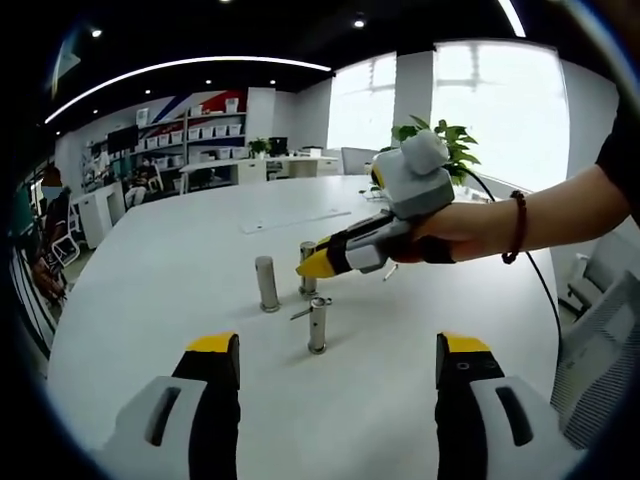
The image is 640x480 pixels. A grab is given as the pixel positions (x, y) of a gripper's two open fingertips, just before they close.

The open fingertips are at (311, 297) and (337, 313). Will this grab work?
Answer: No

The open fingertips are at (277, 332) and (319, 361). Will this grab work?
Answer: No

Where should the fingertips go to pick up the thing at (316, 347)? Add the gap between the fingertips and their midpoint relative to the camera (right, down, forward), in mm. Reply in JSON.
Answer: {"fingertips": [[306, 316], [331, 338]], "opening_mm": 34, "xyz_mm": [-13, 73, 176]}

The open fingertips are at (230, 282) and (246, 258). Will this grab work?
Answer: No

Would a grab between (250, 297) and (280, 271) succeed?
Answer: Yes

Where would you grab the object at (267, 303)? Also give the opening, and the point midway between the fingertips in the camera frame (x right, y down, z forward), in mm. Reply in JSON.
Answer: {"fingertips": [[248, 285], [284, 281]], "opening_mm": 41, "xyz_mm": [-73, 45, 224]}

